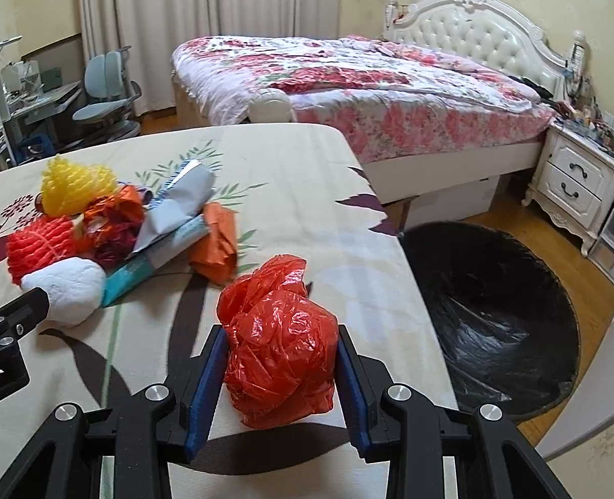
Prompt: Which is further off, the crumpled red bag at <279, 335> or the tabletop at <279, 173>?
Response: the tabletop

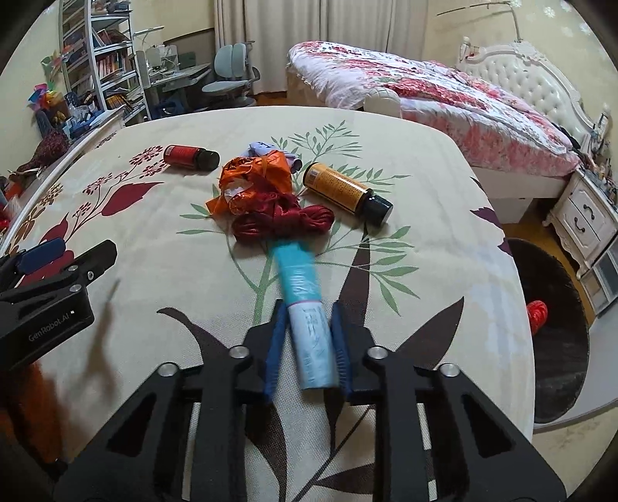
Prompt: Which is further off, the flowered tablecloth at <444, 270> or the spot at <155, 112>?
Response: the spot at <155, 112>

